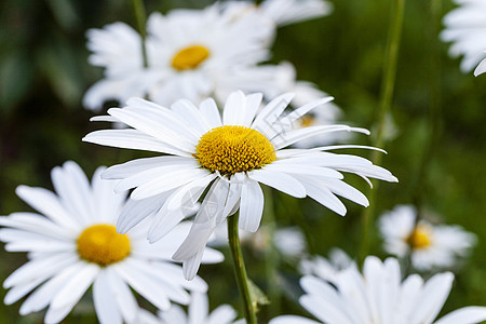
The depth of the yellow pollen disc at pixel (233, 150) is 8.8 inches.
In this image, the depth of pixel (131, 215) is roughly 8.4 inches.
Seen from the camera, the chamomile flower at pixel (224, 163) lies at a depth of 8.9 inches.
Weighing pixel (312, 161) against pixel (69, 194) for camera distance, the nearer is pixel (312, 161).
In the real scene, the chamomile flower at pixel (224, 163) and the yellow pollen disc at pixel (233, 150) are separated by 0.2 inches, point to point.
Pixel (207, 107) appears at a camera distance of 10.0 inches.
Straight-line distance, pixel (207, 107) to pixel (69, 194): 2.3 inches.
